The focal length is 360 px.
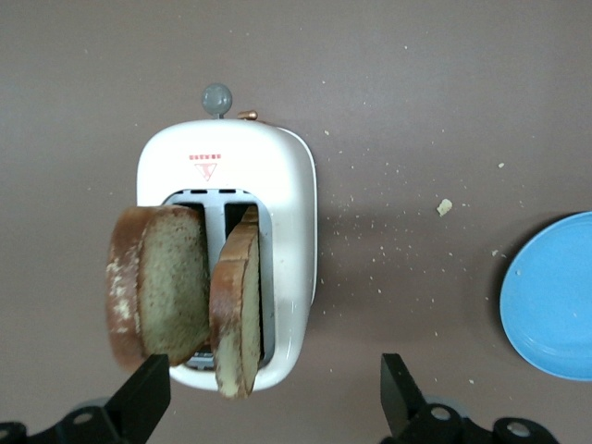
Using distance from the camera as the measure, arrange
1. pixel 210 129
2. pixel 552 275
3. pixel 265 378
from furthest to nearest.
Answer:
pixel 552 275 > pixel 265 378 > pixel 210 129

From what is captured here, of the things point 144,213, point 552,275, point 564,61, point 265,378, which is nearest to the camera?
point 144,213

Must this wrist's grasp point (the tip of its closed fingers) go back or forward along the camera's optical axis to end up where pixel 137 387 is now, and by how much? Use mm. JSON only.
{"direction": "back", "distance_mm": 42}

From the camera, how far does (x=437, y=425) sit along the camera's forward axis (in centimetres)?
9.8

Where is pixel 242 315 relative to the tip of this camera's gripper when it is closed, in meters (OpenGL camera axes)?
(-0.023, 0.009, -0.049)

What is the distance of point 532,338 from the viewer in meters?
0.424

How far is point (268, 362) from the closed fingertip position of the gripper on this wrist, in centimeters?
13.5

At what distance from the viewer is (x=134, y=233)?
0.199m

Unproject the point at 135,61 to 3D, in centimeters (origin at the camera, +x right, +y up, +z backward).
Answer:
(-18.9, 19.0, -41.1)

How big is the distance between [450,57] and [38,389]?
69.4cm

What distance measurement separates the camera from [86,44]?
0.412 m

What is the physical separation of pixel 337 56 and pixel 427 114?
11.8 cm

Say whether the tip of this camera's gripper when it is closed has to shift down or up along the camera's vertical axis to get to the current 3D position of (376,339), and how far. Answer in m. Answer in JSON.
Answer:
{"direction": "down", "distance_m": 0.080}

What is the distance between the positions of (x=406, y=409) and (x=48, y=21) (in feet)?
1.737

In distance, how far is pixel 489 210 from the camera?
1.333 feet

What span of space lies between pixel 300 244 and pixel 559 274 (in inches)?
12.85

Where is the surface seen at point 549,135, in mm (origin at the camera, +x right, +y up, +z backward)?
(272, 98, -385)

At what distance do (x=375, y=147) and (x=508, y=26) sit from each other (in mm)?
181

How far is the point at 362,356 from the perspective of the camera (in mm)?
456

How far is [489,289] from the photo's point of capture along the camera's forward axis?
42.4 centimetres

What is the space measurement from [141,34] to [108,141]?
130 millimetres

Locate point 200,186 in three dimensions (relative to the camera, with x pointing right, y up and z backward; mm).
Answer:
(-73, 29, -266)

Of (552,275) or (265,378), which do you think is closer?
(265,378)

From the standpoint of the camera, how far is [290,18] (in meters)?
0.387

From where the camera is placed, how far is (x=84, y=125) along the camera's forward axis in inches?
16.98

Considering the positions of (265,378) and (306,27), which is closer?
(265,378)

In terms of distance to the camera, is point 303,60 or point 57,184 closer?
point 303,60
